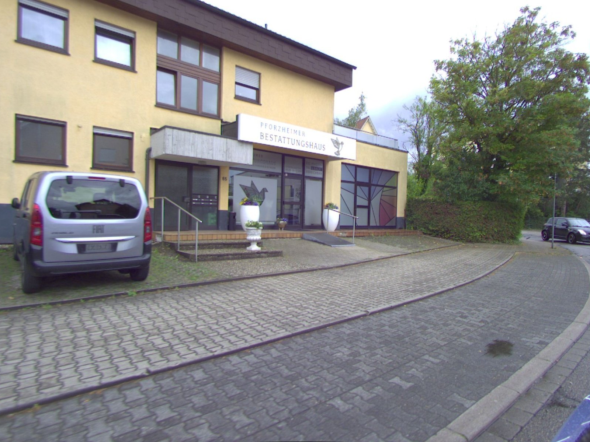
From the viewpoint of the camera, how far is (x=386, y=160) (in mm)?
17967

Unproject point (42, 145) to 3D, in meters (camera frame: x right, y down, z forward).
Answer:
(-6.36, -1.83, 9.35)

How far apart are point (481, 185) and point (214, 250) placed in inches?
495

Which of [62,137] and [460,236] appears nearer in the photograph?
[62,137]

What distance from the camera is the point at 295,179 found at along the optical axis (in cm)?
1736

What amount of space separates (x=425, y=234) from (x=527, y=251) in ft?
14.3

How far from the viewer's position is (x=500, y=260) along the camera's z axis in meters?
11.0

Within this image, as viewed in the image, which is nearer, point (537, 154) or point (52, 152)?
point (52, 152)

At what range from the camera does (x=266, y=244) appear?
36.2ft

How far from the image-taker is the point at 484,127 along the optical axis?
15.2m

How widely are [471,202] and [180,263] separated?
13.3 m

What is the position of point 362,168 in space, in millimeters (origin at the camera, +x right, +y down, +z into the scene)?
(3209, -2395, 17172)

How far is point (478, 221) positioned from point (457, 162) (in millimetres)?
3291

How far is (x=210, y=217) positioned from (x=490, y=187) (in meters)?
12.3

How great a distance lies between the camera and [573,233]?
20.8 meters

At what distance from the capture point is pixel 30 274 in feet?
17.6

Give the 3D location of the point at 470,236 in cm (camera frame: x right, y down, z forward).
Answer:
(794, 68, 1637)

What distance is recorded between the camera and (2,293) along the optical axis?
5.48m

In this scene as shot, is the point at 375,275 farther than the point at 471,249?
No

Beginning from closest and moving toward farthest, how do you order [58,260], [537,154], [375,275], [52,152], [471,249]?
[58,260]
[375,275]
[52,152]
[471,249]
[537,154]

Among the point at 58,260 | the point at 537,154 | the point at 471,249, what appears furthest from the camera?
the point at 537,154

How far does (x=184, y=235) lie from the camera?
10313 millimetres

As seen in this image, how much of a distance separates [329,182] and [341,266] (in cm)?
726
